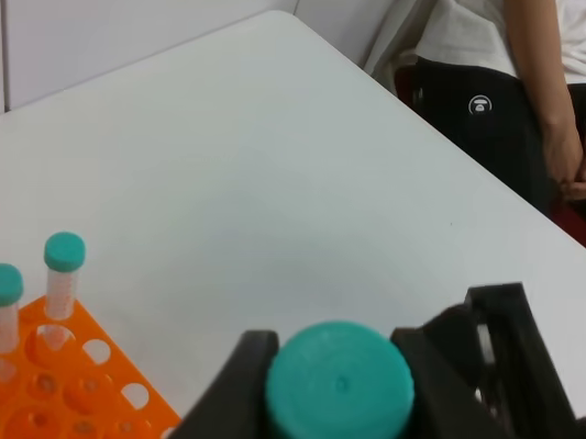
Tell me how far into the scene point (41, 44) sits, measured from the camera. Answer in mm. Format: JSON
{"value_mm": 470}
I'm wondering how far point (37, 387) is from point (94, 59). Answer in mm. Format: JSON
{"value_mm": 265}
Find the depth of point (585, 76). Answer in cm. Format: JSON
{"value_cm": 93.7}
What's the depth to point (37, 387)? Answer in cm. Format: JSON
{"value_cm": 37.3}
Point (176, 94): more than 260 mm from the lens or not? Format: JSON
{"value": true}
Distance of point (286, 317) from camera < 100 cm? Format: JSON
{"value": true}
